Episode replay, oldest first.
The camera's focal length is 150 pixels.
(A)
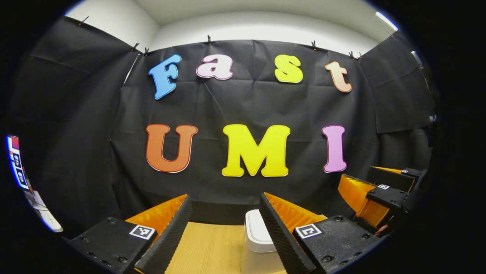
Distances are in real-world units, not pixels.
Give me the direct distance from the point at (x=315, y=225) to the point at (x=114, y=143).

Approximately 91.3 centimeters.

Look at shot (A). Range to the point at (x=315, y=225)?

Approximately 6.8 centimeters.

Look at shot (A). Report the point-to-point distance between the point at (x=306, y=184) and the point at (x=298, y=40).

Approximately 103.2 centimeters.

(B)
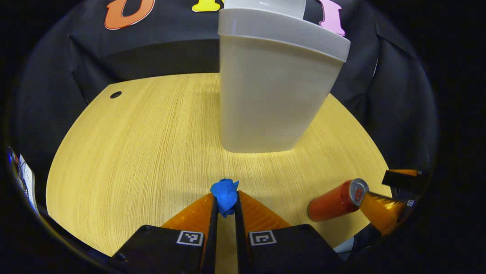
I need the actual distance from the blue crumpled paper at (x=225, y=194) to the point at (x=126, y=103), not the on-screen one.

Approximately 43.4 centimeters.

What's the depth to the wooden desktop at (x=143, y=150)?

Approximately 24.0 centimeters.

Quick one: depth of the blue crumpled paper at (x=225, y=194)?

Approximately 12.4 centimeters.

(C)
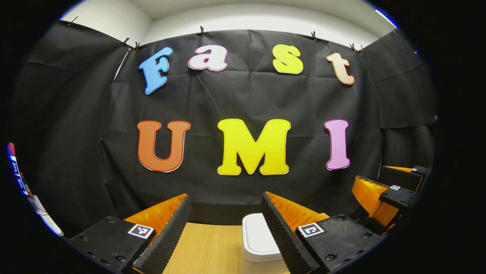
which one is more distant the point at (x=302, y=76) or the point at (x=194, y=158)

The point at (x=302, y=76).

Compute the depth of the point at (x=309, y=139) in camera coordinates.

Approximately 63.3 centimeters.

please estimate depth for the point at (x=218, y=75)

Approximately 66.2 centimeters.

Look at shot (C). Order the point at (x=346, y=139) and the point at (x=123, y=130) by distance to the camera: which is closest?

The point at (x=123, y=130).

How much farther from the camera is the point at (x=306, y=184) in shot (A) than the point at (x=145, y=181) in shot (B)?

40.2 centimeters.

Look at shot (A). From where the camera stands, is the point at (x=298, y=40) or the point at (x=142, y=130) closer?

The point at (x=142, y=130).

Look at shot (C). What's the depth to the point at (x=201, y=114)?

Approximately 62.1 centimeters.

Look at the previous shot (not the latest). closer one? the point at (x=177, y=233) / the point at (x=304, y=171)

The point at (x=177, y=233).

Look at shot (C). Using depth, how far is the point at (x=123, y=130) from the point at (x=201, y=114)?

Approximately 41.0 centimeters.

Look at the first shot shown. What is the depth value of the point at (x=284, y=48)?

Approximately 65.1 centimeters.

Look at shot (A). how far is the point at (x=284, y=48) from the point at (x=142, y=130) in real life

Approximately 91.5 centimeters.

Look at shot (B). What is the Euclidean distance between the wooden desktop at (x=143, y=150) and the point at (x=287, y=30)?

Approximately 31.7 centimeters.

